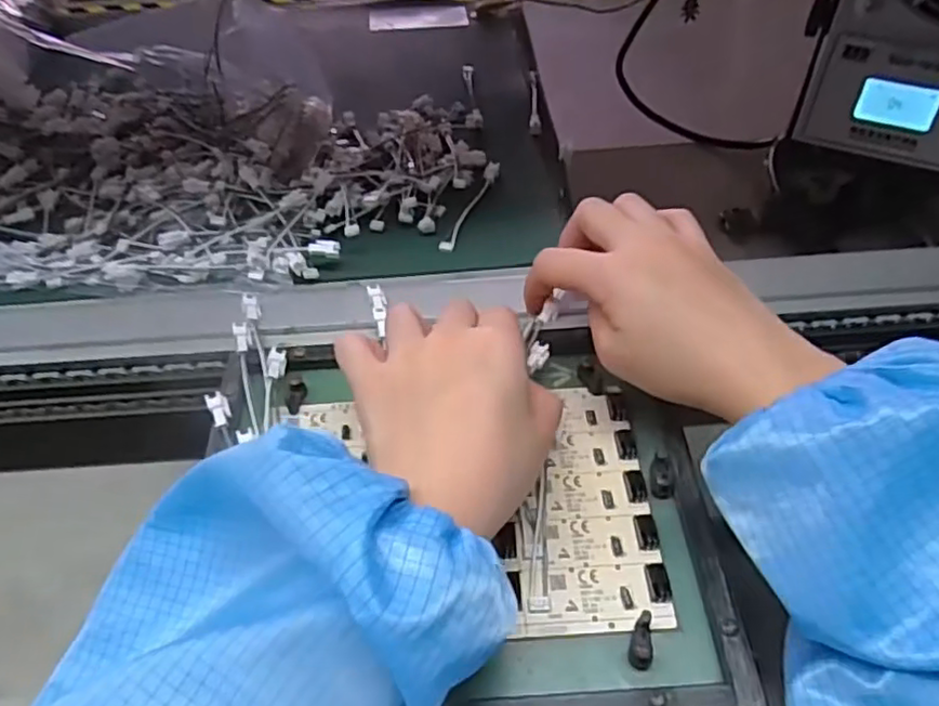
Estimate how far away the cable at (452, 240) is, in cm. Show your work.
Endpoints: (498, 162), (443, 252)
Actual span ≈ 7.3 cm
Span in pixels = √((498 − 443)² + (252 − 162)²) = 105 px
Focal length ≈ 690 px
Distance from the camera = focal length × actual span / span in pixels = 690 × 7.3 / 105 = 48.0 cm
